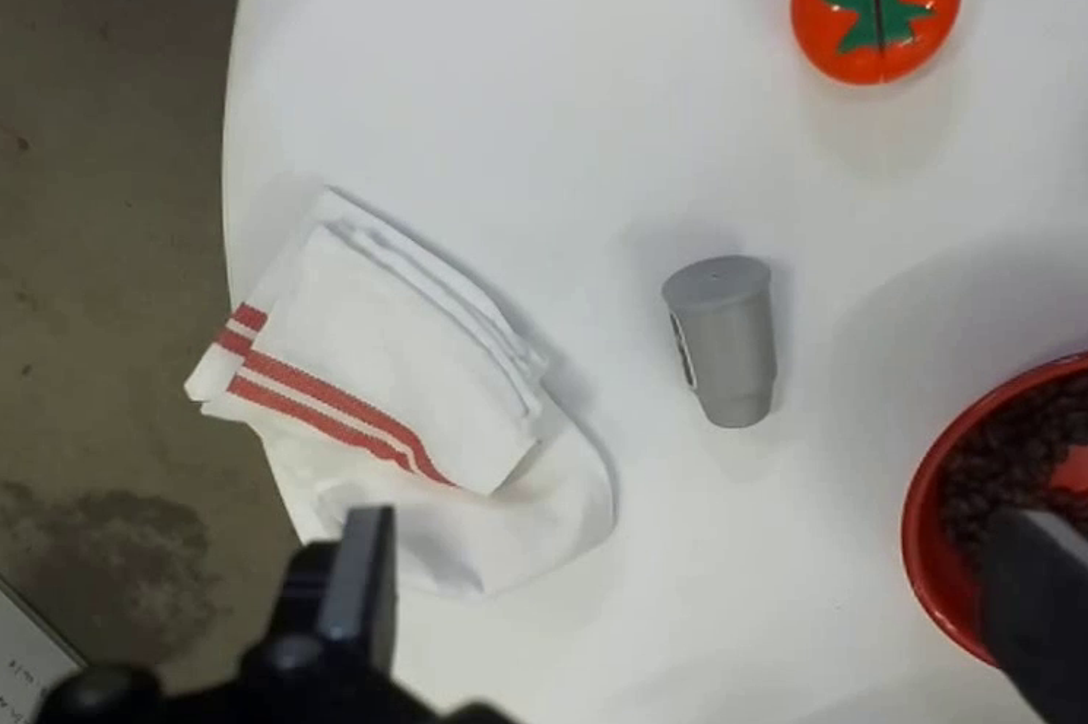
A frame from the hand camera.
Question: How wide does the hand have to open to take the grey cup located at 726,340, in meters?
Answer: 0.041 m

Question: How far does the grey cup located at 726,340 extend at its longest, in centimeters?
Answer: 7.6 cm

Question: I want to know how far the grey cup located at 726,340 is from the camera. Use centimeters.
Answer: 45.2 cm

